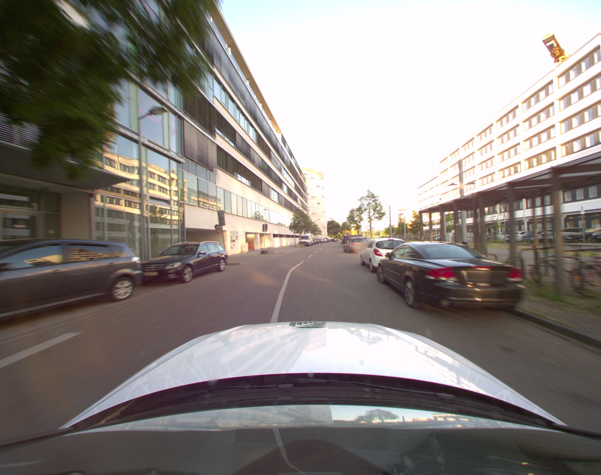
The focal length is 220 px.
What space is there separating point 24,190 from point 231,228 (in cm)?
1428

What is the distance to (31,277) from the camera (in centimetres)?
411

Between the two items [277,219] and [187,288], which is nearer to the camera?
[187,288]

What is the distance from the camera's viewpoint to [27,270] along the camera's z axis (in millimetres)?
4151

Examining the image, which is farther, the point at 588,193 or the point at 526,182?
the point at 588,193

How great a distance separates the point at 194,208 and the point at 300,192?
172ft

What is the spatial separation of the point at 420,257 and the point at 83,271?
733 centimetres

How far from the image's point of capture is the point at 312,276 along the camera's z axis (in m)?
9.08

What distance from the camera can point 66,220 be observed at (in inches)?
390

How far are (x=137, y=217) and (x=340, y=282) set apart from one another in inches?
446

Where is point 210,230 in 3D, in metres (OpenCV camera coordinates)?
(-8.19, -0.49, 19.49)

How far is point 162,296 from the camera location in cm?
636

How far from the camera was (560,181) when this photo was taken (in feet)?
18.9

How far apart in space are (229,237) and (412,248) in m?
19.5

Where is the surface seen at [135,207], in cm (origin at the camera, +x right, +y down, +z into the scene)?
(-902, -151, 1197)

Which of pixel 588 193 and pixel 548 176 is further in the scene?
pixel 588 193

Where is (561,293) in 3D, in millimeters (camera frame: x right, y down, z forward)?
(5365, 1176, 4703)

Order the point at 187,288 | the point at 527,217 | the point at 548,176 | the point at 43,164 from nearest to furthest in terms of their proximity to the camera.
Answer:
the point at 43,164 < the point at 548,176 < the point at 187,288 < the point at 527,217

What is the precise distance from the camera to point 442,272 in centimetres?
411

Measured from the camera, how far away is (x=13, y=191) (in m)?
9.08

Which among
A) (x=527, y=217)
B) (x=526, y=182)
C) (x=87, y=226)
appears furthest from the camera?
(x=527, y=217)

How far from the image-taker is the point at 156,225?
43.8ft

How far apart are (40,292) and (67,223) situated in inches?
318
